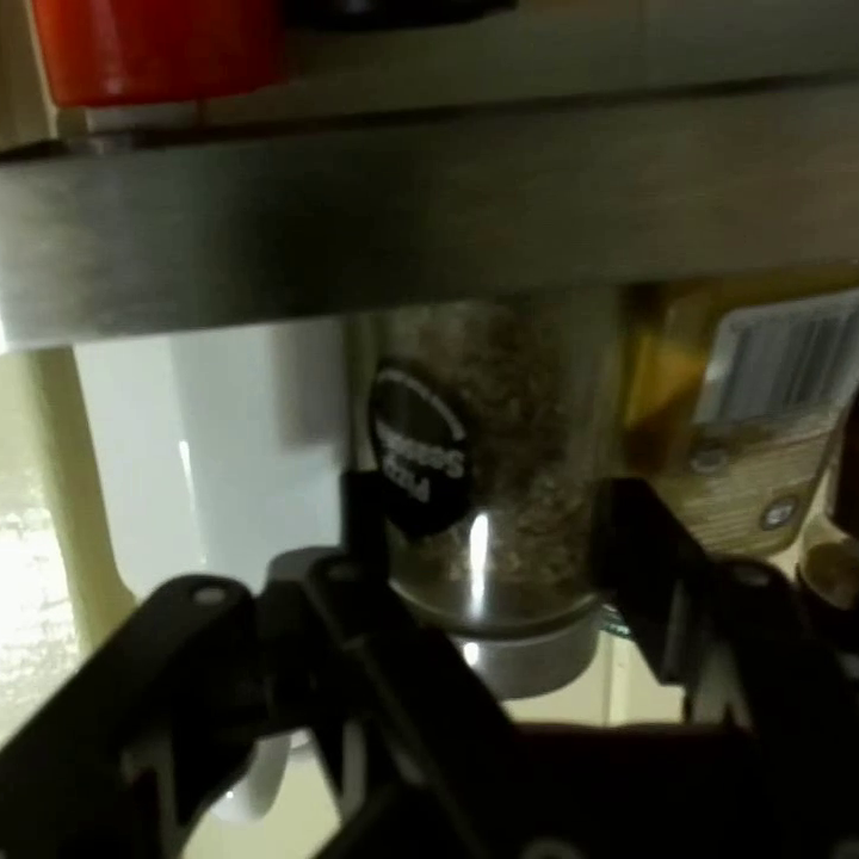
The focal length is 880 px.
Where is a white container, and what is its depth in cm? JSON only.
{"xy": [229, 453], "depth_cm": 15.4}
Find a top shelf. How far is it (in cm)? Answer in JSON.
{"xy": [515, 210], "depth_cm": 11.8}
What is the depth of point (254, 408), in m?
0.151
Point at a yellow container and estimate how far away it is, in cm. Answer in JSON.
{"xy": [753, 406], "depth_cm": 15.7}
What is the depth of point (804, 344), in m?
0.150
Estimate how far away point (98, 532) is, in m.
0.206
